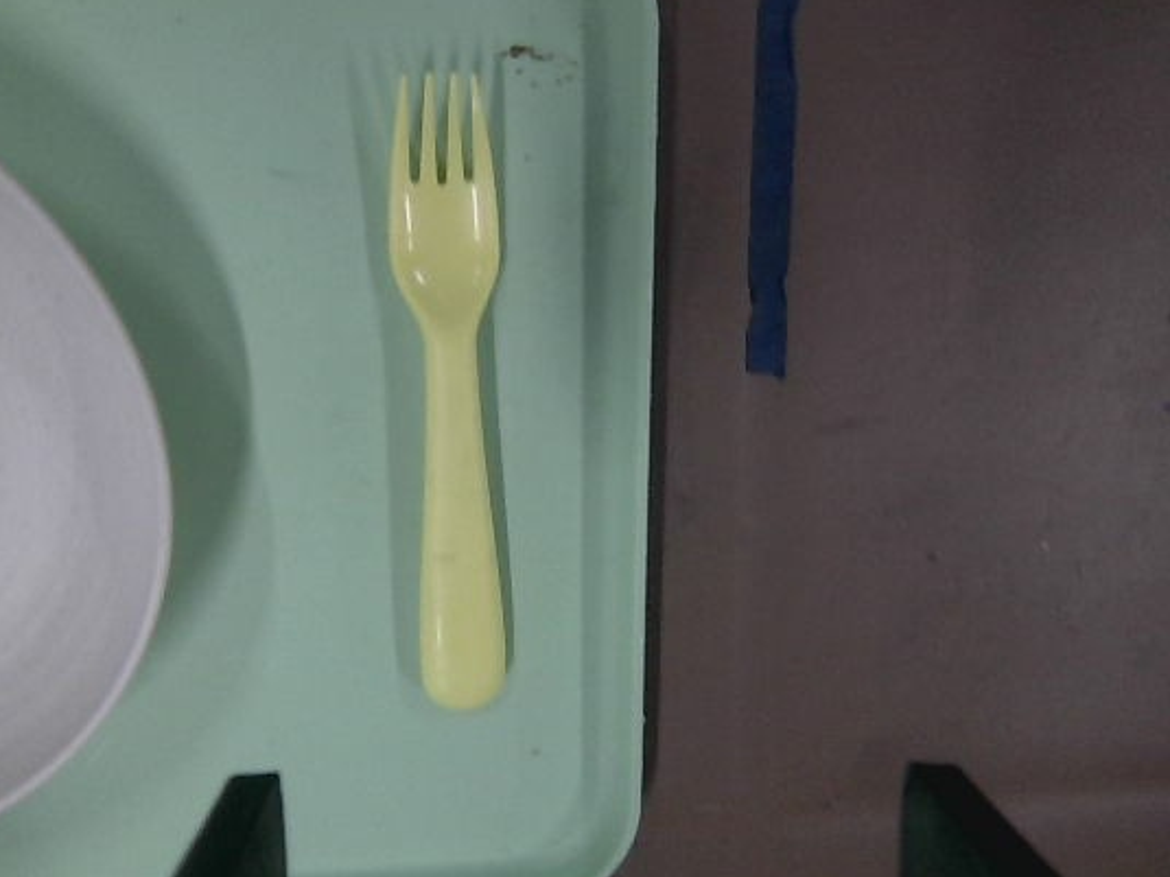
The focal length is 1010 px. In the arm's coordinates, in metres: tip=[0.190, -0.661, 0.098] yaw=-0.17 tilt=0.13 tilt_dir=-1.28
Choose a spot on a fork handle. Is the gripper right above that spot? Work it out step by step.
Fork handle: pixel (460, 591)
Where the gripper would land: (536, 569)
Offset right in the image ≈ -0.020 m
Offset up in the image ≈ -0.003 m
Image right, in the arm's axes = (cos(yaw), sin(yaw)) = (cos(-0.17), sin(-0.17)) = (0.986, -0.169)
Image up, in the arm's axes = (-sin(yaw), cos(yaw)) = (0.169, 0.986)
Move = offset right * image right + offset up * image up = -0.020 * (0.986, -0.169) + (-0.003) * (0.169, 0.986) = (-0.020, 0.000) m
Goal = tip + move = (0.190, -0.661) + (-0.020, 0.000) = (0.170, -0.661) m
Distance to move = sqrt((-0.020)^2 + 0.000^2) = 0.02000 m
Lined up (within 0.02 m)? 0.02000 >= 0.02, so no
